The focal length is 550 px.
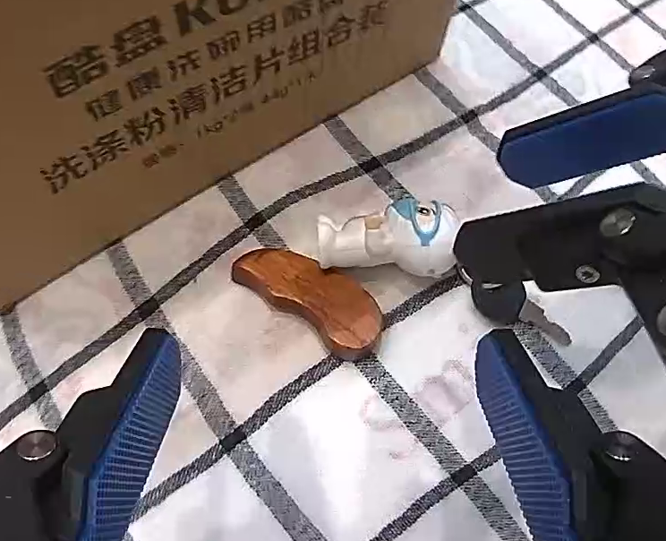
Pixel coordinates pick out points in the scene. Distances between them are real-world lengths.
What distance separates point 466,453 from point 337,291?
7.1cm

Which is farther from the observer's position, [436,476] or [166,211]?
[166,211]

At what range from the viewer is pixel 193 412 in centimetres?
17.8

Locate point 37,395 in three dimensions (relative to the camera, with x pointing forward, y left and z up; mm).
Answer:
(176, 106, -48)

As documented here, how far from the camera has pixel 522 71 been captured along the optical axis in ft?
0.803

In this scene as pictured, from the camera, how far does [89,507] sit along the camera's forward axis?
0.225 feet

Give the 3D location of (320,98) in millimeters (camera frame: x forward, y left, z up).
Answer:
(208, 5, 67)

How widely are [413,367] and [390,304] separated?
0.024m

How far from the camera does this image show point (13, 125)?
4.84 inches

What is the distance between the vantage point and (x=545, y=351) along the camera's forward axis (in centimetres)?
18.9

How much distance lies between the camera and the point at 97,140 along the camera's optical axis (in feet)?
0.487

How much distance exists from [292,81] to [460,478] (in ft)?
0.487

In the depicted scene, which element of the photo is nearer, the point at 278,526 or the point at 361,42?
the point at 278,526

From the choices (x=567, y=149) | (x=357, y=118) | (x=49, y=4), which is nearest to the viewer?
(x=49, y=4)

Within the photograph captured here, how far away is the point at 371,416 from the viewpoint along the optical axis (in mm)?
179

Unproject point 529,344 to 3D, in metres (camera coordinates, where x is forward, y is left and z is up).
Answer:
(0.190, -0.071, -0.028)

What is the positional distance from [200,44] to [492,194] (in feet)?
0.425

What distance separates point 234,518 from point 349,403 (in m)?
0.054

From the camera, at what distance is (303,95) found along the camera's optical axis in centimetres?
19.8

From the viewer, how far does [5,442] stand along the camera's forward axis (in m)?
0.167

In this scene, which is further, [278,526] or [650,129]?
[278,526]

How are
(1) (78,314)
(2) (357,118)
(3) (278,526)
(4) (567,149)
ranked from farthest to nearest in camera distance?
(2) (357,118) > (1) (78,314) > (3) (278,526) > (4) (567,149)

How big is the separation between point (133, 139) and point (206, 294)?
0.062m
